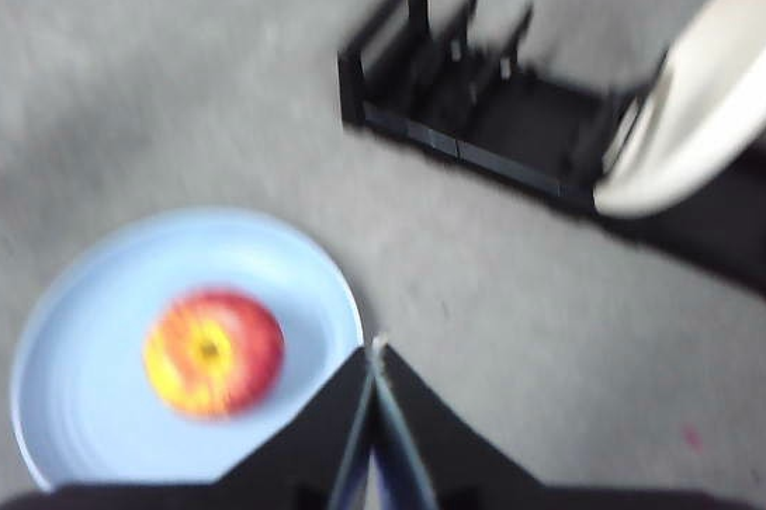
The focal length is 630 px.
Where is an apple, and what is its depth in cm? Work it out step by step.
Pixel: (214, 353)
Opposite edges: (166, 402), (262, 306)
Size in pixels = √((262 - 166)² + (402 - 306)²) = 136 px
True size ≈ 6.9 cm
Distance = focal length · true size / size in pixels = 630 · 6.9 / 136 = 32.0 cm
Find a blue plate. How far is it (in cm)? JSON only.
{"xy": [92, 420], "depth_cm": 37.0}
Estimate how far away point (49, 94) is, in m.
0.506
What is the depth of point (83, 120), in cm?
49.2
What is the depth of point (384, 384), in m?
0.109
